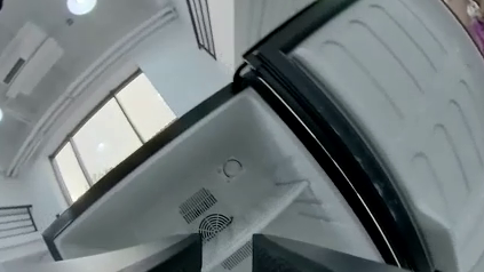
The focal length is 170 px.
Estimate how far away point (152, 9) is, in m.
3.174
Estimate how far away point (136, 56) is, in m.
3.439
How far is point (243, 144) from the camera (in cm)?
38.6
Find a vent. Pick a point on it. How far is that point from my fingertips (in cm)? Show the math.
Where the fingertips would meet: at (215, 233), depth ≈ 10.7 cm
Vent: at (203, 201), depth ≈ 39.5 cm
Ahead = object depth − fingertip depth = 39.5 − 10.7 = 28.8 cm
Right of the fingertips ≈ -4.6 cm
Down from the fingertips ≈ 6.4 cm
Straight-line distance = √(ahead² + right² + down²) = √(28.8² + (-4.6)² + 6.4²) = 29.9 cm
